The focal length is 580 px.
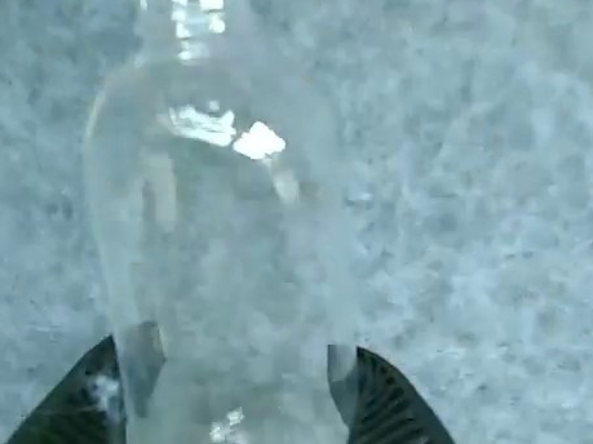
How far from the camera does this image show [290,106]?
11.7 centimetres

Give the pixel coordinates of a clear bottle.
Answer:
(212, 189)

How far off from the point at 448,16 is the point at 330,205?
4.4 cm

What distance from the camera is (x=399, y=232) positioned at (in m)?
0.129

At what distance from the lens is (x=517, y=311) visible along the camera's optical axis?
136 millimetres

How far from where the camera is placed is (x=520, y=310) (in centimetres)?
13.6

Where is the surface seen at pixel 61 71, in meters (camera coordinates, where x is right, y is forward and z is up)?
(-0.047, 0.114, 0.030)

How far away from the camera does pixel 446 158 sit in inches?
4.94

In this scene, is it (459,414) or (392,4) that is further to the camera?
(459,414)

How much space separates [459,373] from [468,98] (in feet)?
0.208

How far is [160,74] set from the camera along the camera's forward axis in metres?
0.115

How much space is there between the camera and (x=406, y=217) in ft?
0.420

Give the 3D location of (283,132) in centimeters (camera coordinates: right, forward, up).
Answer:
(-0.3, 11.7, 1.8)

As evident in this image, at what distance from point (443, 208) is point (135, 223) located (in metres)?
0.066

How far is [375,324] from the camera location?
0.134 meters

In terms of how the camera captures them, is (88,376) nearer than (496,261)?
Yes

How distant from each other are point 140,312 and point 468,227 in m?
0.074

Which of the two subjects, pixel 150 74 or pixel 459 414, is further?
pixel 459 414
